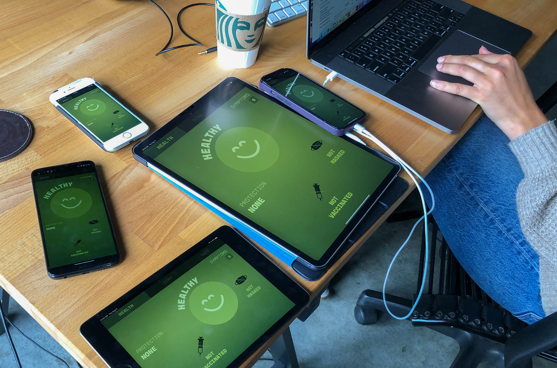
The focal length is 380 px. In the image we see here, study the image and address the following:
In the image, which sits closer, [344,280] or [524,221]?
[524,221]

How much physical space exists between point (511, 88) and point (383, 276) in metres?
0.89

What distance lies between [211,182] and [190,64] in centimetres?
31

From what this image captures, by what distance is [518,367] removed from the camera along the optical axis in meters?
0.71

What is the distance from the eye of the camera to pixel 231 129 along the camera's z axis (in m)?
0.62

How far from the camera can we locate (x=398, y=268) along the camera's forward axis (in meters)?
1.48

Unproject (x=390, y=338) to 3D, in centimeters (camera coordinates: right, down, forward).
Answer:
(39, 54, 133)

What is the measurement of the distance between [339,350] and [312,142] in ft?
3.08

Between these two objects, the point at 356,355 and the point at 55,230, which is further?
the point at 356,355

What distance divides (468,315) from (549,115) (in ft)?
5.47

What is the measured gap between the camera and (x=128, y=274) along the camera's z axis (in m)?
0.50

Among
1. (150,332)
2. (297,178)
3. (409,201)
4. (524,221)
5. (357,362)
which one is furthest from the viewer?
(409,201)

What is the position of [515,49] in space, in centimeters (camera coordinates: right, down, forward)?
(53, -30, 85)

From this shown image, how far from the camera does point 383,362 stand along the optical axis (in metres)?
1.29

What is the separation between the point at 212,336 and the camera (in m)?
0.45

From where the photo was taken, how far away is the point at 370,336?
1332mm

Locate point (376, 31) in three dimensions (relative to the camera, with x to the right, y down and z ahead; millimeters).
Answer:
(211, -330, 828)

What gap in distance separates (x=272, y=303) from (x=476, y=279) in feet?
1.96

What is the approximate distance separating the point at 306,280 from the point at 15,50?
677mm

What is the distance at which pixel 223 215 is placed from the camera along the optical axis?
55cm

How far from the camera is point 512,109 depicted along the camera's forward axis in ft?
2.47

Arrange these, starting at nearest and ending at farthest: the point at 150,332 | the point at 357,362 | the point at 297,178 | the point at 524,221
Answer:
1. the point at 150,332
2. the point at 297,178
3. the point at 524,221
4. the point at 357,362

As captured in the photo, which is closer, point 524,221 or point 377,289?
point 524,221
